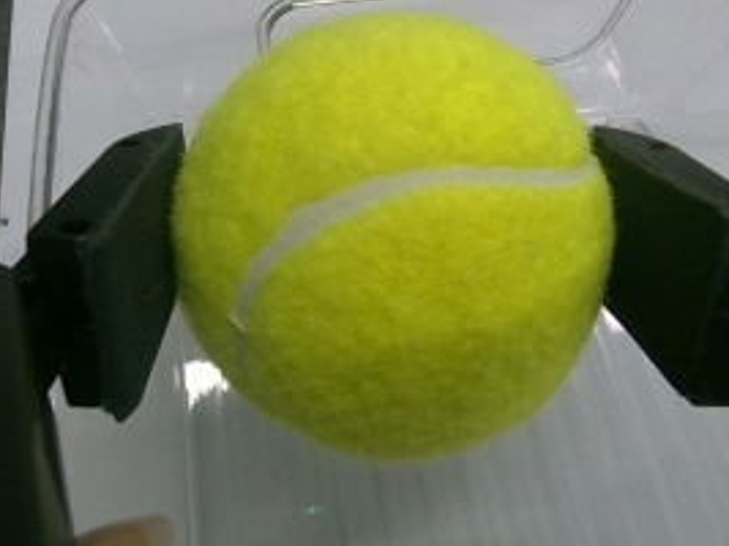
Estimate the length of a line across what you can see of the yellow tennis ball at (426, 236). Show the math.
True span ~ 6.8 cm
Edge pixels: (176, 236), (612, 236)
Span in pixels = 612 - 176 = 436 px
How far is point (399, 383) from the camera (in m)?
0.08
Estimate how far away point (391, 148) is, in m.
0.08
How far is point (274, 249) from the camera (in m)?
0.08
